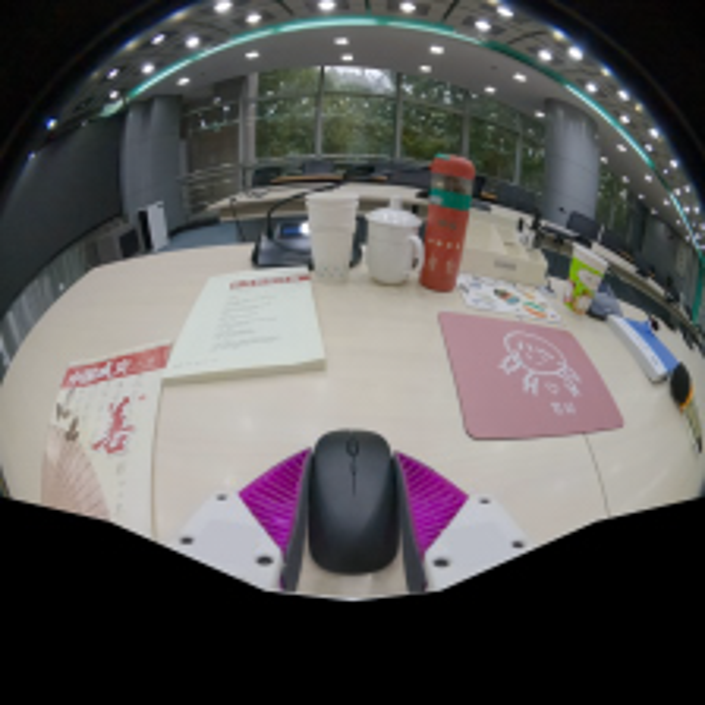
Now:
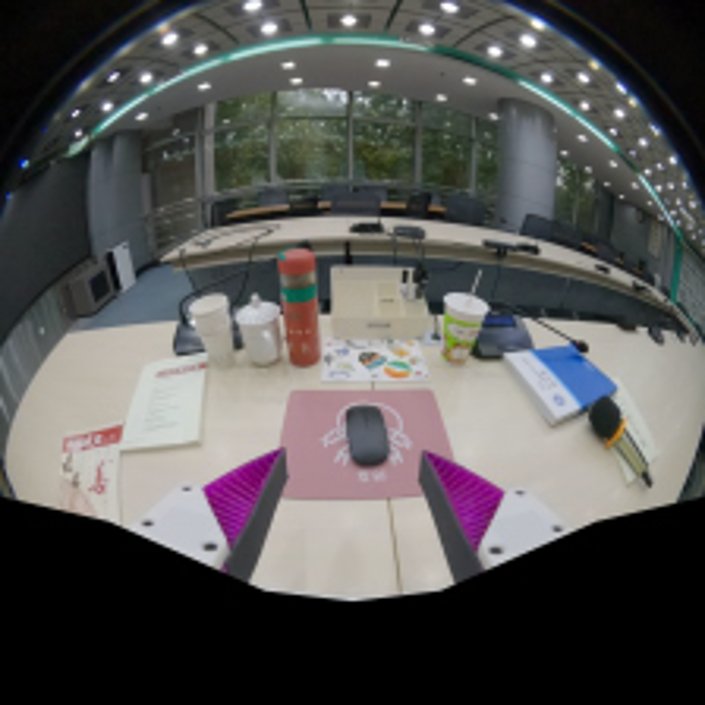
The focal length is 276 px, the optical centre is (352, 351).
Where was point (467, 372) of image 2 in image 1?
[587, 325]
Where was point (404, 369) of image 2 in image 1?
[540, 310]
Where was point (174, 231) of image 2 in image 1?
[210, 196]
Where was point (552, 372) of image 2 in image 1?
[642, 339]
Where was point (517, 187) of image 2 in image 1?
[563, 184]
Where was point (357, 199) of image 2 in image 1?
[410, 176]
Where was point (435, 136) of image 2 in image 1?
[478, 128]
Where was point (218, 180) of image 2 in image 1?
[258, 151]
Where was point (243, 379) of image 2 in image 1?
[366, 296]
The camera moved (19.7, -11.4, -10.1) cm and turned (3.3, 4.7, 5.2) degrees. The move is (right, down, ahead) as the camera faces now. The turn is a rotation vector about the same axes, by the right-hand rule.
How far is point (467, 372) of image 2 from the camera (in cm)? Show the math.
In image 1: (587, 325)
Lens distortion: too large to triangulate
Estimated depth: about 53.7 cm
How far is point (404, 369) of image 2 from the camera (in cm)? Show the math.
In image 1: (540, 310)
Lens distortion: too large to triangulate
Estimated depth: about 54.4 cm
